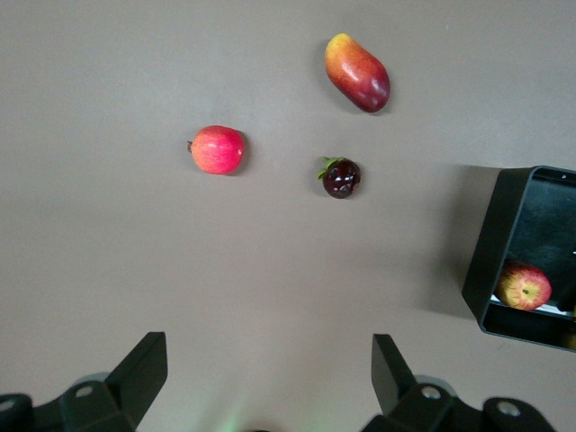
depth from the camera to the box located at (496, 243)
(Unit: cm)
49.9
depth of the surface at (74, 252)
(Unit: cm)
65.3
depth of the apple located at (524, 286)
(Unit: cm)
50.8
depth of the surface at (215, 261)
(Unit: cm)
62.6
